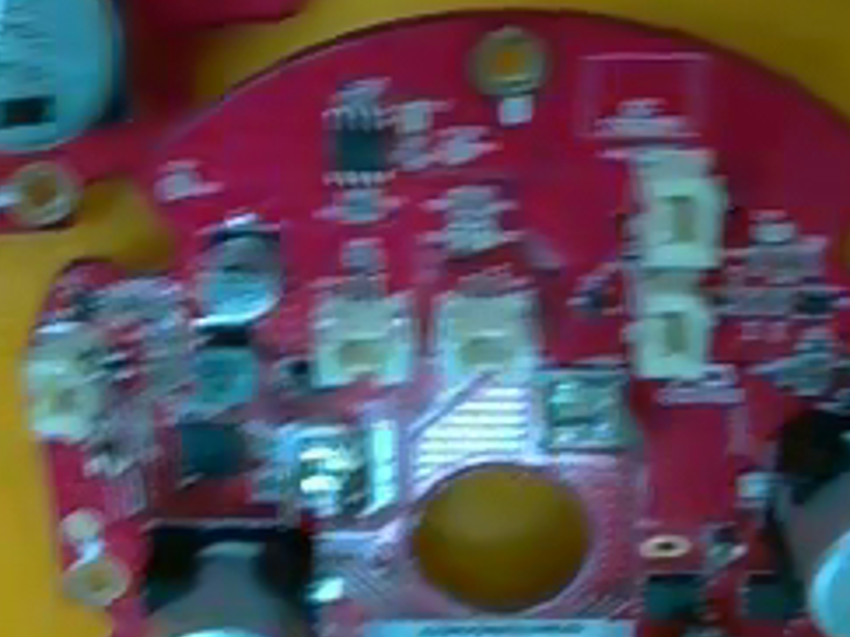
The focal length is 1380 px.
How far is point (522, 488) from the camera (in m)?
0.145
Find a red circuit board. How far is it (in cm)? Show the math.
Pixel: (372, 169)
Edge pixels: (51, 295), (771, 473)
Size in the image = sqrt((771 - 51)**2 + (473 - 295)**2) = 742 px
Actual size ~ 7.1 cm
Distance = focal length * actual size / size in the image = 1380 * 7.1 / 742 = 13.2 cm
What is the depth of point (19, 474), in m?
0.148
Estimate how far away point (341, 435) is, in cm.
13.3
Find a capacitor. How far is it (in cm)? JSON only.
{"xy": [22, 43], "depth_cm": 11.0}
